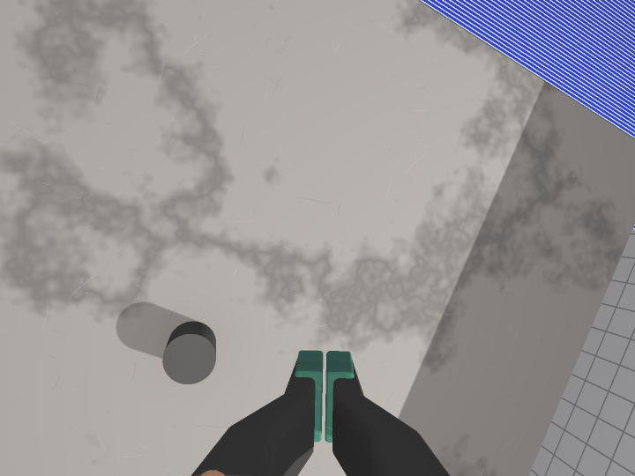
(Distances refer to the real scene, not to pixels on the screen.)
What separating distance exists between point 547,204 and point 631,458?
352mm

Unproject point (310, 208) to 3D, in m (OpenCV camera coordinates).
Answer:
(-0.005, -0.022, 0.317)

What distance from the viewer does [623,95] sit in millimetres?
1259

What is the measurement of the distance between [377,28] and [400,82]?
0.137 feet

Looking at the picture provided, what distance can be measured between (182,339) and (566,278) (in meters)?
0.314

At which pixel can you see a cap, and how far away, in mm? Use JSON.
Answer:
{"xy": [190, 353], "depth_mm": 273}

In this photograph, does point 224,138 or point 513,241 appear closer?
point 224,138

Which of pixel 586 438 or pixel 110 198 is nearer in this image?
pixel 110 198

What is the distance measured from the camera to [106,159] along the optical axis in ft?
0.933

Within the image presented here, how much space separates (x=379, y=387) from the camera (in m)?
0.339

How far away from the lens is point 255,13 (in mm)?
300

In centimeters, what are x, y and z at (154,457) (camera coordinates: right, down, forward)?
(-11.3, 15.3, 30.4)

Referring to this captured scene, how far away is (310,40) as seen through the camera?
12.18 inches

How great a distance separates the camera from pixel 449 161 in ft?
1.115

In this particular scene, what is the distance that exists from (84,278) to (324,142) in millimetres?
188

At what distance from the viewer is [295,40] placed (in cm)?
30.7

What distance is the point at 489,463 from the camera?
14.41 inches

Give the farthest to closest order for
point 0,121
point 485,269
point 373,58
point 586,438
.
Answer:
1. point 586,438
2. point 485,269
3. point 373,58
4. point 0,121
